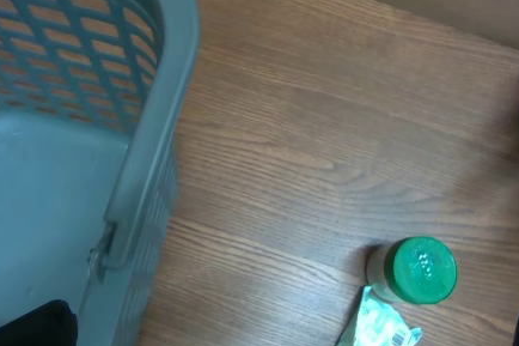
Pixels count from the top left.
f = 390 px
Question: Imagine someone sliding the jar located at (413, 263) over to the basket located at (48, 53). Right or left, in the image?
Answer: left

Question: To reach the jar located at (413, 263) in this image, which way should the basket located at (48, 53) go vertically?
Answer: down

Question: So the gripper opens to 1 inch. Is the jar located at (413, 263) narrow enough for it? True or false?
Answer: False

